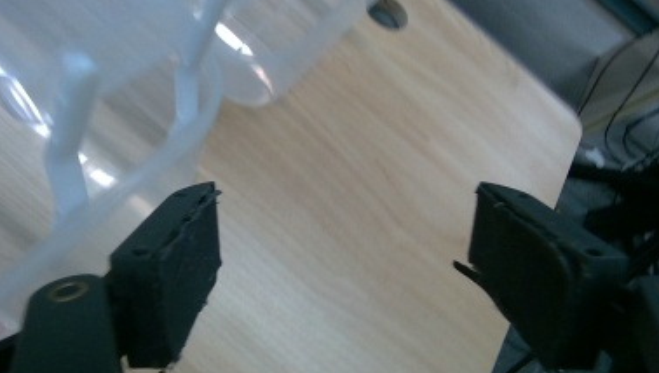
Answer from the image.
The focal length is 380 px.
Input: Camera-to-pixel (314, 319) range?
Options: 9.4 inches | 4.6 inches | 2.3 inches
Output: 9.4 inches
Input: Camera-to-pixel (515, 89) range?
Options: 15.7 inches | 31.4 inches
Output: 15.7 inches
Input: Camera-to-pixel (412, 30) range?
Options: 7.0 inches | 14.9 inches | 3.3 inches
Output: 14.9 inches
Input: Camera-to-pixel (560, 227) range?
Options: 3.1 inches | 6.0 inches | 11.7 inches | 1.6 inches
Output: 3.1 inches
